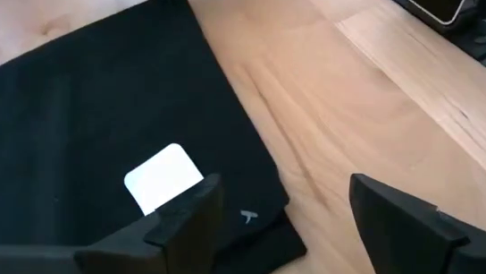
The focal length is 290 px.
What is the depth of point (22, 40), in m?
0.292
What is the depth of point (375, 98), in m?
0.171
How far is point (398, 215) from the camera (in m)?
0.076
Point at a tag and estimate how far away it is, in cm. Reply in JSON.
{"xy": [163, 177], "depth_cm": 16.5}
